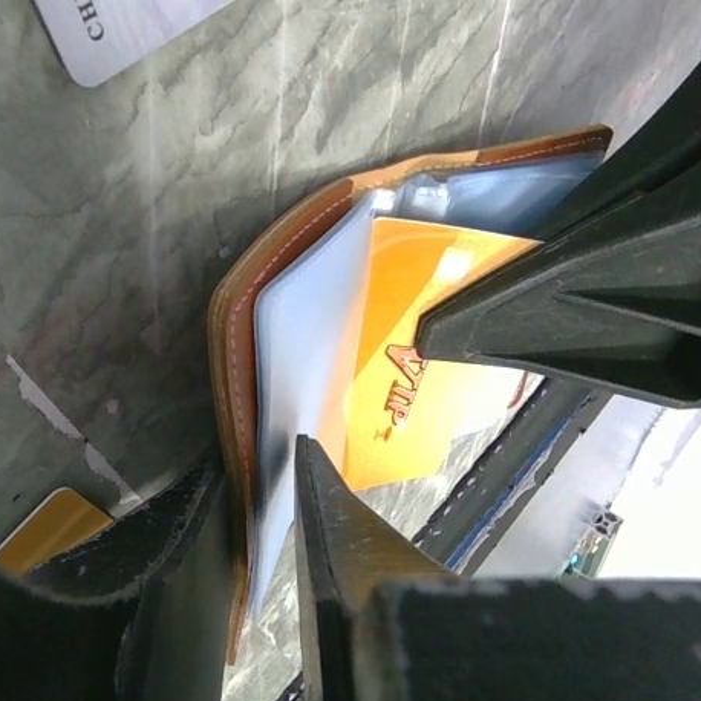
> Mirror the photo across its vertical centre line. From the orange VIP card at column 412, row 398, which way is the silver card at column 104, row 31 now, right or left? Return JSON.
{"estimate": "right"}
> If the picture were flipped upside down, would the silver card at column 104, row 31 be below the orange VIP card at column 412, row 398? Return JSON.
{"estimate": "yes"}
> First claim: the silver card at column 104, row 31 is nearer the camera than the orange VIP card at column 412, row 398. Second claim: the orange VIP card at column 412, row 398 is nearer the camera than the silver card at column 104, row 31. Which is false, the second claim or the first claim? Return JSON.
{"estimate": "the second claim"}
